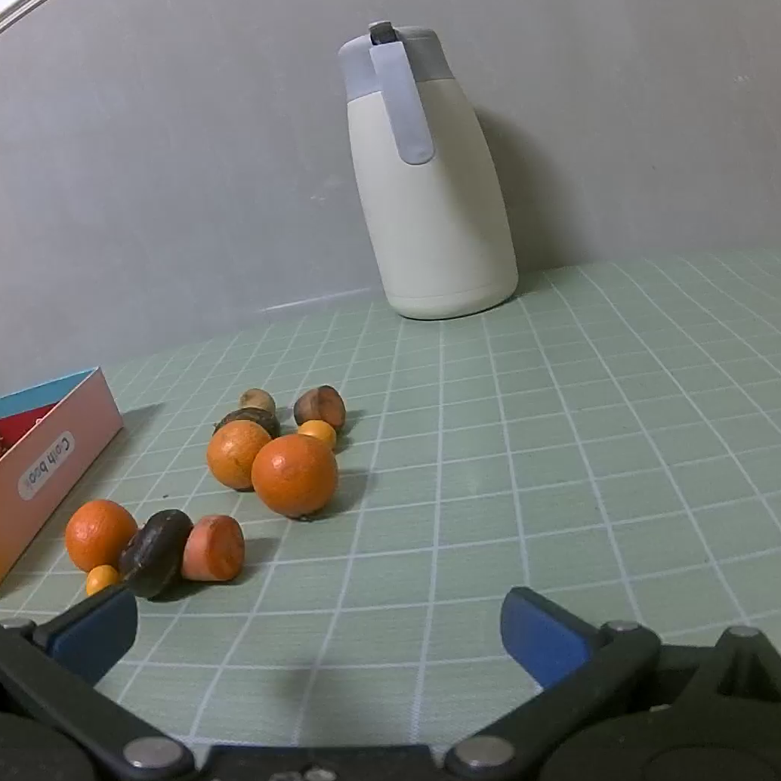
Q: Depth to the dark fruit at (x=152, y=560), please. Report lengths in inches. Roughly is fine. Return JSON.
A: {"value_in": 9}
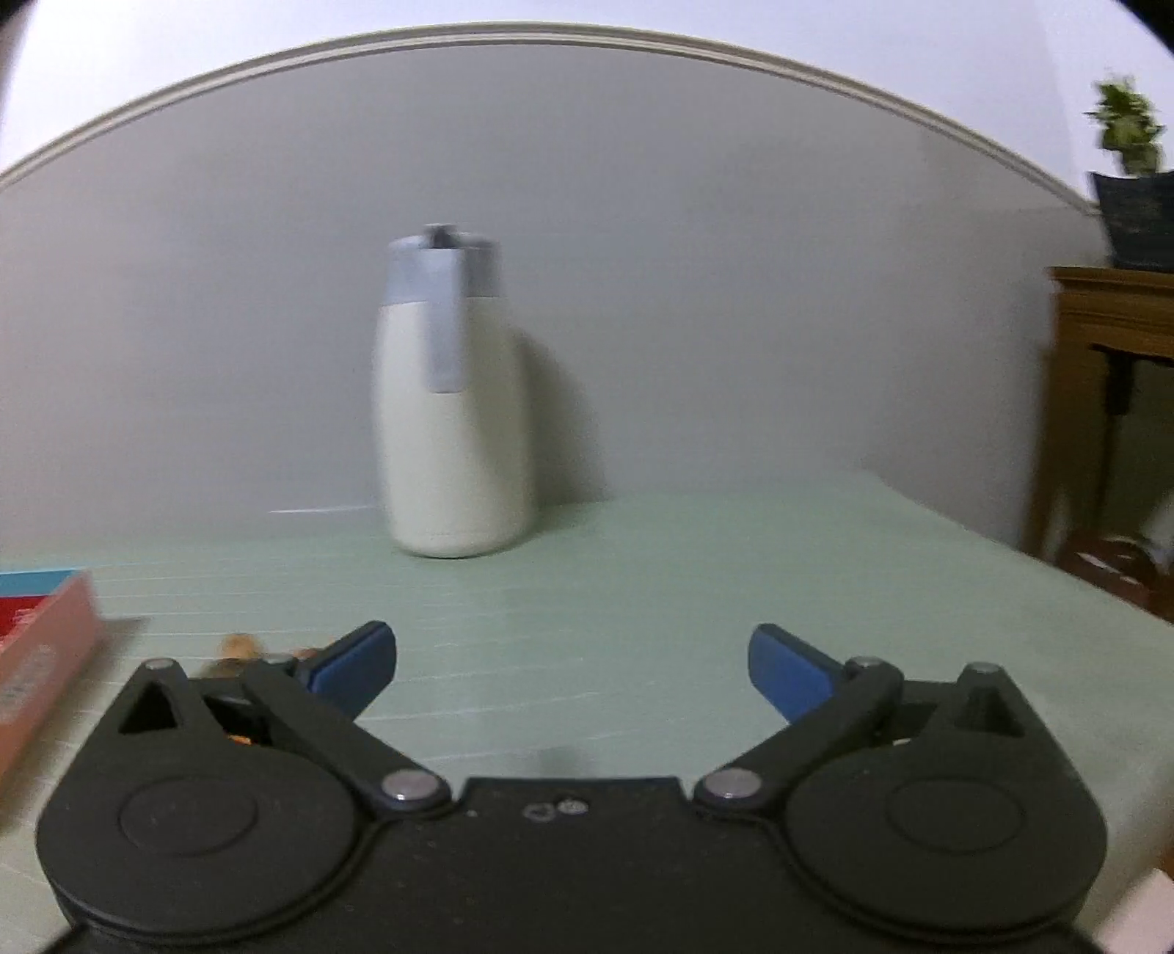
Q: Depth to the white container at (x=458, y=415), please. Report lengths in inches. Roughly is fine. Return JSON.
A: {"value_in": 16}
